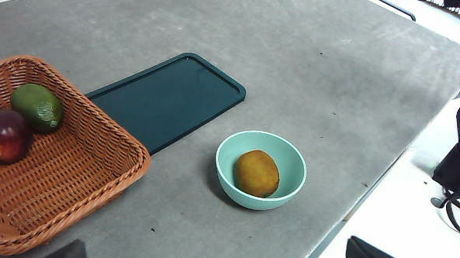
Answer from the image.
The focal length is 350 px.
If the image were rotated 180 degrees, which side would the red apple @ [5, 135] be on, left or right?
right
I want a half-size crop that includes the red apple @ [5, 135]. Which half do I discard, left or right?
right
